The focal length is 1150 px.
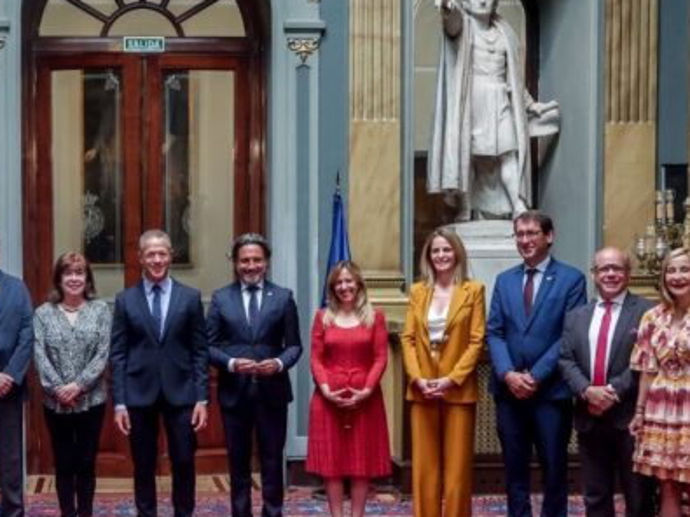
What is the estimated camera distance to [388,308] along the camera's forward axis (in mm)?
8045

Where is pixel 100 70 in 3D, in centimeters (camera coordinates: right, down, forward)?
(-179, -138, 835)

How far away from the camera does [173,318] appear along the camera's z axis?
231 inches

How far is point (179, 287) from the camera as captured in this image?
6007 mm

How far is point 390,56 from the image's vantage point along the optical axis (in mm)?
8188

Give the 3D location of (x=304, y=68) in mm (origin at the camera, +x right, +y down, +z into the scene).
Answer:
(-295, -1297, 8098)

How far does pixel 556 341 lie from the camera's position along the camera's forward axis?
6.12m

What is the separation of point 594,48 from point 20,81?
400 centimetres

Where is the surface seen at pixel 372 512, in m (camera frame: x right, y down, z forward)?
(0.17, 1.58, 7.15)

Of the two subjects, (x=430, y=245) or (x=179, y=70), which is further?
(x=179, y=70)

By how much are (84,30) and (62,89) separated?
0.47 meters

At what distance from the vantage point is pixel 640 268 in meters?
8.40

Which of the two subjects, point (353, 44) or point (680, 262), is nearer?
point (680, 262)

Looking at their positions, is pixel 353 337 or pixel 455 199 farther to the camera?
pixel 455 199

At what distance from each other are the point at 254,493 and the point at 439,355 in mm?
2132

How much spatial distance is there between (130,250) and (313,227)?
1.37 meters

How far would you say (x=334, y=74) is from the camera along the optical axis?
26.7ft

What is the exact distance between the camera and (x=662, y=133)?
8550mm

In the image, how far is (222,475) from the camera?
8.17 metres

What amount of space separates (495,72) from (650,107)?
1.09 metres

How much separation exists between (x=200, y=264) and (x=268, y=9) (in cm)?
189
